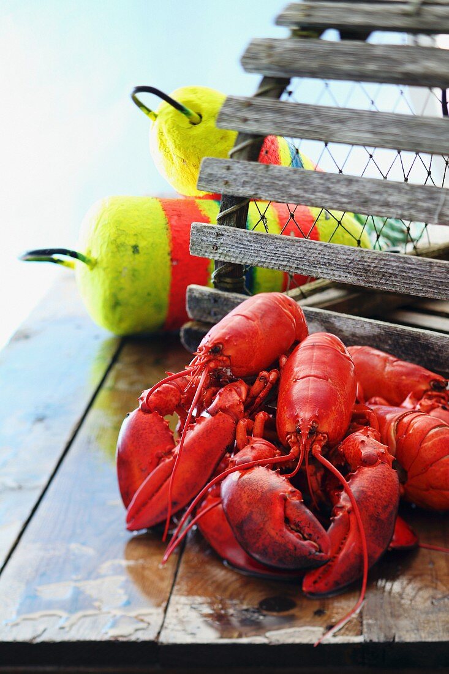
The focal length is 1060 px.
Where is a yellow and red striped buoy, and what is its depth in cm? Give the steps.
Pixel: (160, 258)
Edges: (22, 258), (357, 223)
Span in pixels = √((357 - 22)² + (258 - 223)²) = 337 px
True span ≈ 42.0 cm
Depth = focal length × true span / span in pixels = 1060 × 42.0 / 337 = 132.1 cm
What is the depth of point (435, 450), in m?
0.957
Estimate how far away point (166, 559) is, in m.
0.932
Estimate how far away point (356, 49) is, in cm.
96.9
